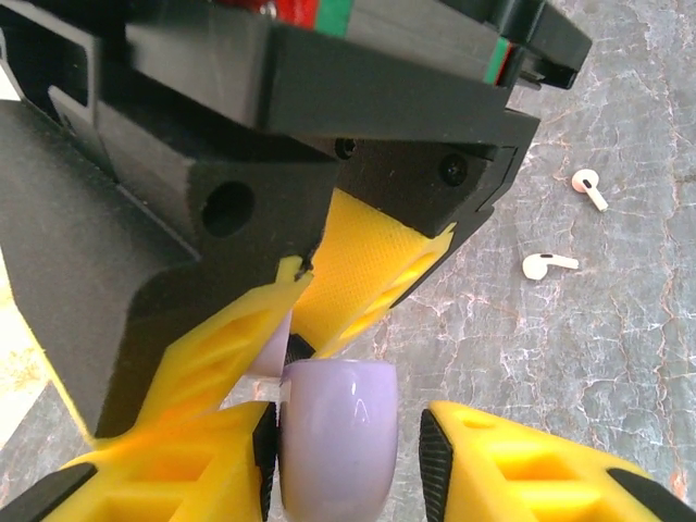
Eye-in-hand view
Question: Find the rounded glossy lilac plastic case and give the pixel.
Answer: (337, 467)

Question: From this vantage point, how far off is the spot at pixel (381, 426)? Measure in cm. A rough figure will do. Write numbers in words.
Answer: Seven centimetres.

